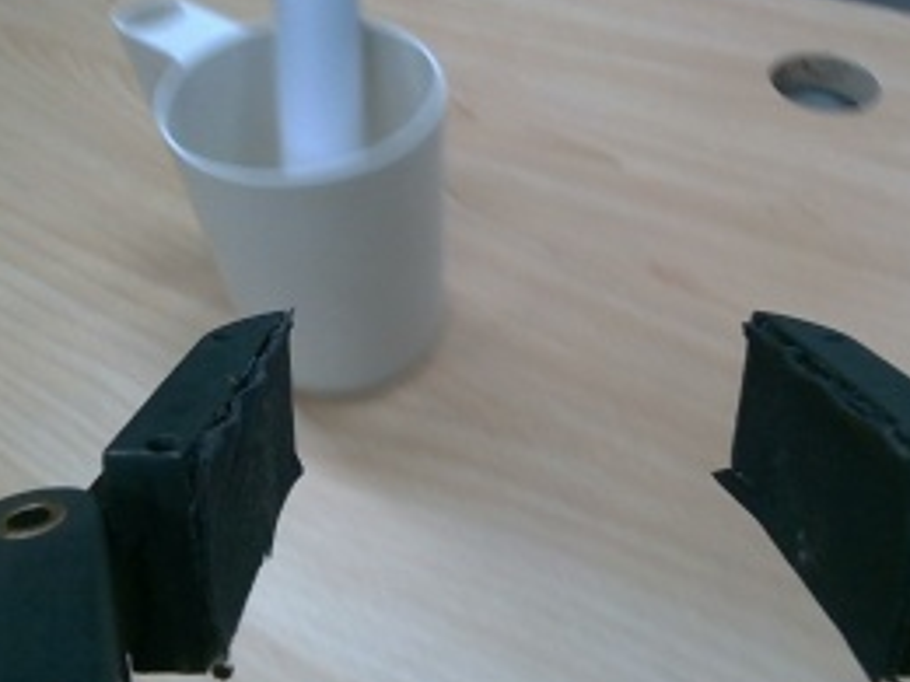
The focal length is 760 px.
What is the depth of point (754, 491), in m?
0.099
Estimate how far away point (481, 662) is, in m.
0.197
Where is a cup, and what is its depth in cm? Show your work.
Position in the image: (323, 229)
Edge pixels: (199, 216), (443, 111)
Apparent span = √((443 - 199)² + (216 - 111)²) = 266 px
Physical span ≈ 7.4 cm
Distance = focal length · physical span / apparent span = 760 · 7.4 / 266 = 21.1 cm
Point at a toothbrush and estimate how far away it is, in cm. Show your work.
Position in the image: (320, 33)
Edge pixels: (278, 36), (358, 36)
Apparent span = 358 - 278 = 80 px
Physical span ≈ 2.2 cm
Distance = focal length · physical span / apparent span = 760 · 2.2 / 80 = 20.9 cm
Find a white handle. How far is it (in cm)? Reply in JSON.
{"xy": [166, 26], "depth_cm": 22.4}
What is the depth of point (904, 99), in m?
0.346
